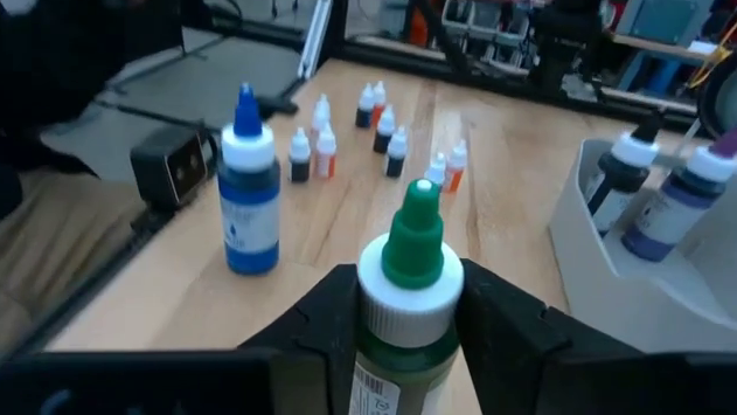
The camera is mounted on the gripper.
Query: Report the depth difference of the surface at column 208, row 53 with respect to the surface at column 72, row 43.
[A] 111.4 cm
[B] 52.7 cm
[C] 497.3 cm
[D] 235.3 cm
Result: D
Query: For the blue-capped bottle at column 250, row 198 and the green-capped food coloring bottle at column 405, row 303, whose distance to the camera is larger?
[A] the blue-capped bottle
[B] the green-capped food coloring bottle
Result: A
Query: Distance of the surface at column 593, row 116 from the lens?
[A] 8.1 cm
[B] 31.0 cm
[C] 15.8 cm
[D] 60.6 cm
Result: D
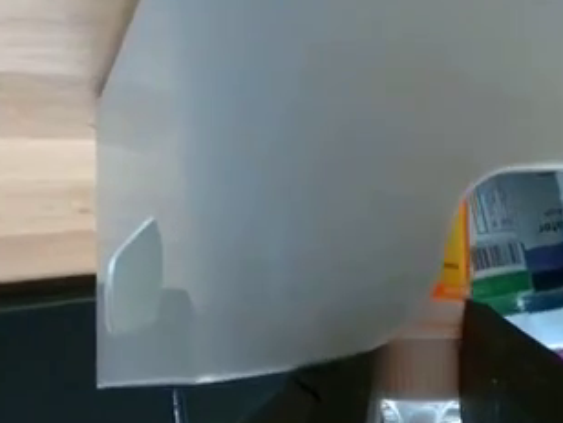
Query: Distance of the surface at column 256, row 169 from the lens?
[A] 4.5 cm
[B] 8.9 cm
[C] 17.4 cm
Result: B
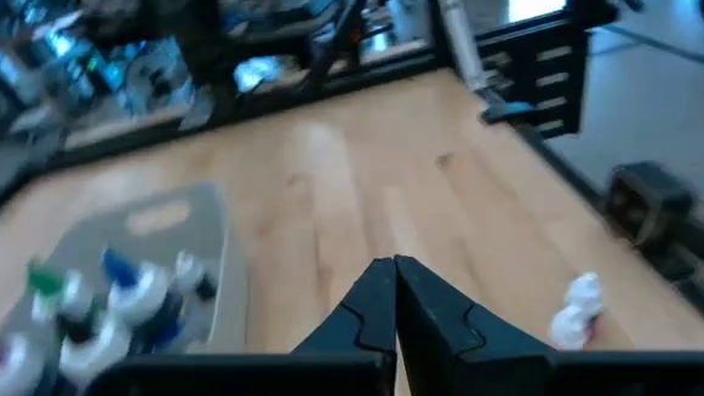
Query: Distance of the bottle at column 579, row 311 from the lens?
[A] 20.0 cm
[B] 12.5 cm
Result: A
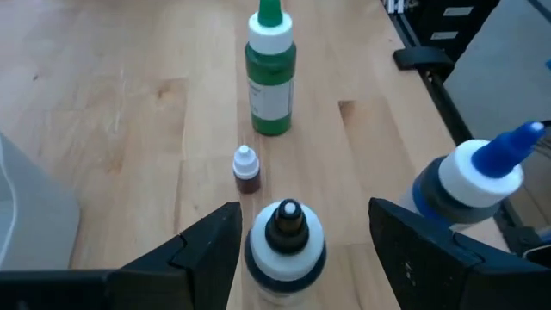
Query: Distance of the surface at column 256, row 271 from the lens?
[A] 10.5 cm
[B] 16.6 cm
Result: A
